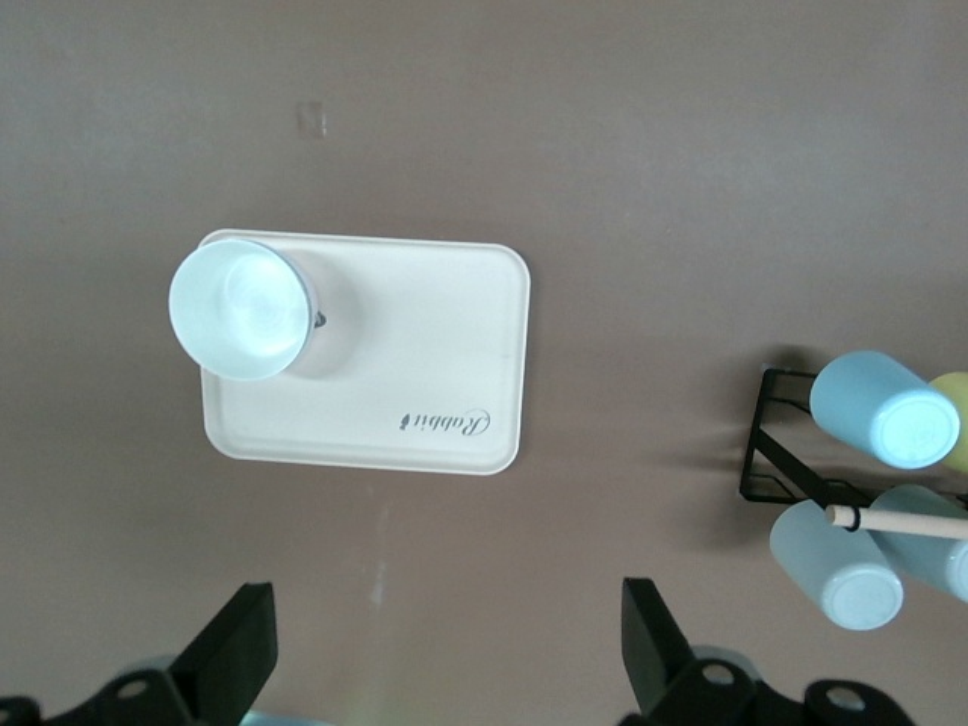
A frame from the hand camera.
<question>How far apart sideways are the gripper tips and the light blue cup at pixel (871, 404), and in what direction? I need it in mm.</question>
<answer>275 mm right</answer>
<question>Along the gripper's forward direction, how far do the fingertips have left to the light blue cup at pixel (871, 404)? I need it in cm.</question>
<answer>roughly 24.1 cm</answer>
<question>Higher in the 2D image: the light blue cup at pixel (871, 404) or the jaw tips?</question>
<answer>the light blue cup at pixel (871, 404)</answer>
